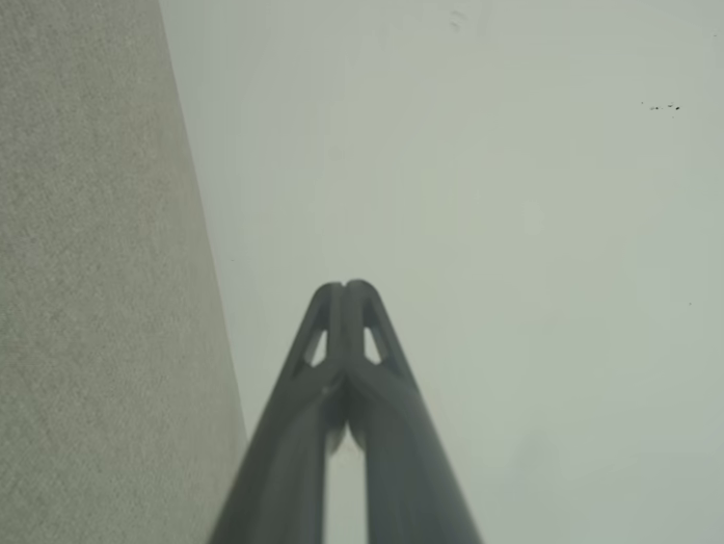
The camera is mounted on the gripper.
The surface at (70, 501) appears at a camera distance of 23.3 centimeters.
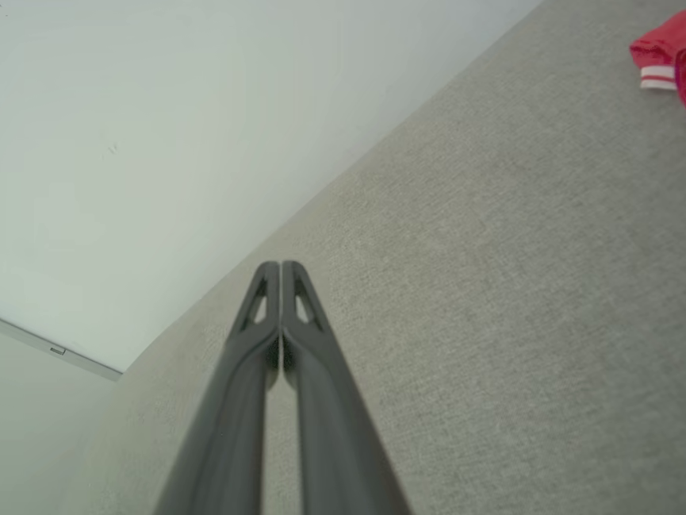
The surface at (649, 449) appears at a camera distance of 15.6 centimeters.
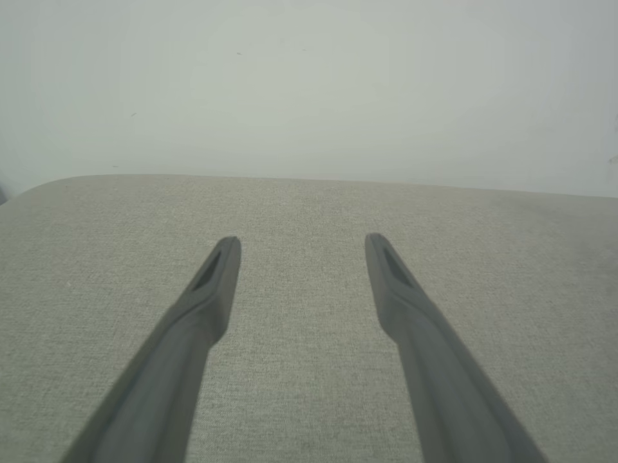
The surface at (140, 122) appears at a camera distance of 62.7 centimeters.
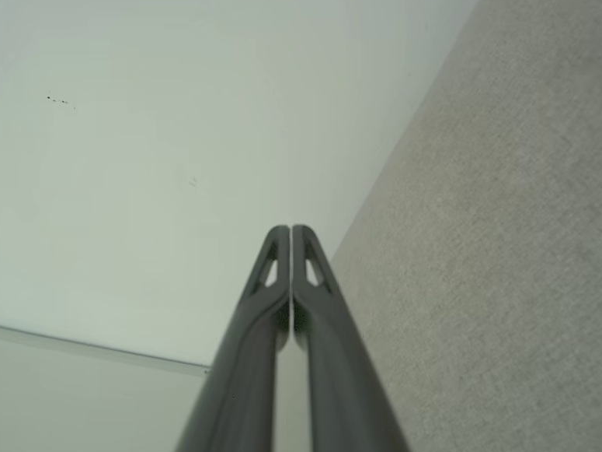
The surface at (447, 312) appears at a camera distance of 26.1 centimeters.
